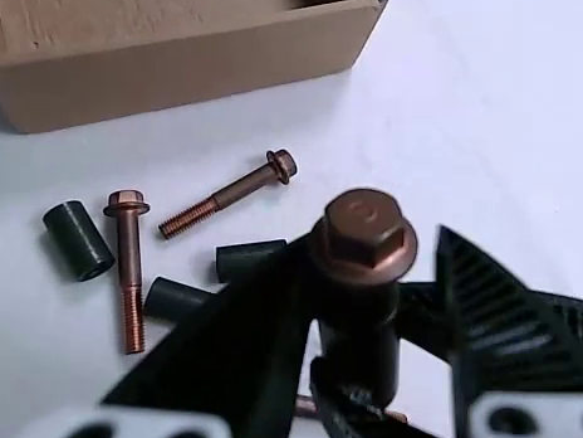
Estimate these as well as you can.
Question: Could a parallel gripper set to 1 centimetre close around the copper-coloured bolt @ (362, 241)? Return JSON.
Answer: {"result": false}

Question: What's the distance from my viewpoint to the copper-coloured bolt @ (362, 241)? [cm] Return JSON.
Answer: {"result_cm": 10.3}

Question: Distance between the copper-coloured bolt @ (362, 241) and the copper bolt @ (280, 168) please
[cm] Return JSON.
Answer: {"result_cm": 20.3}

